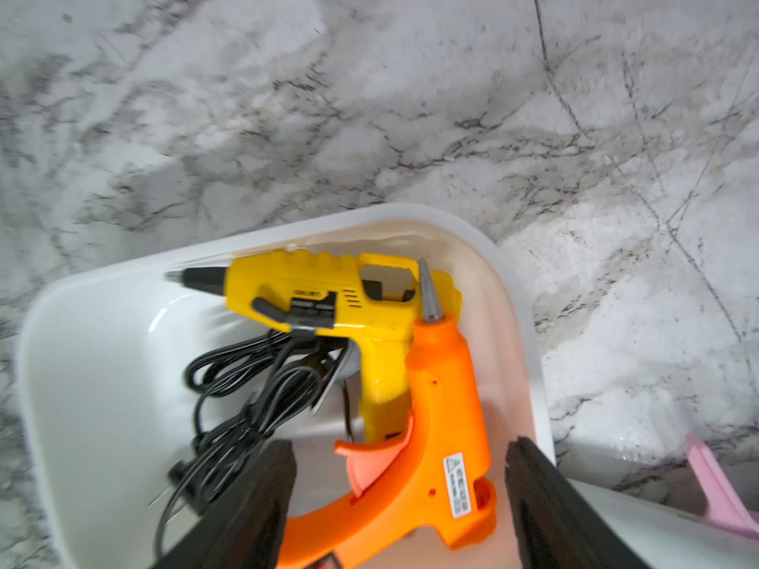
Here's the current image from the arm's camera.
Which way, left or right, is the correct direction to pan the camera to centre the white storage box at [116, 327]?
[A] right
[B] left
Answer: [B]
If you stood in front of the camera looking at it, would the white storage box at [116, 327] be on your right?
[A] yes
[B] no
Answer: [A]
